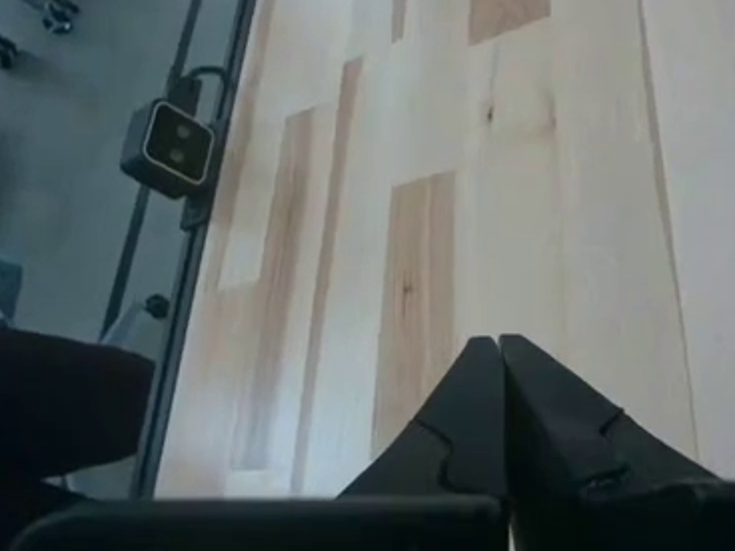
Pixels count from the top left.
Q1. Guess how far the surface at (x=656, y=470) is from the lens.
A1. About 6.1cm

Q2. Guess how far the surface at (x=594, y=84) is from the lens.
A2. About 27.6cm

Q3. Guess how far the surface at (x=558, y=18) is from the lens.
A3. About 30.1cm

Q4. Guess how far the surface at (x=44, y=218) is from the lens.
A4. About 262.5cm

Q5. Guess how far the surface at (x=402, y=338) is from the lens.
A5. About 29.0cm

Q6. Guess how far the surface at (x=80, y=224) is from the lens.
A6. About 243.2cm

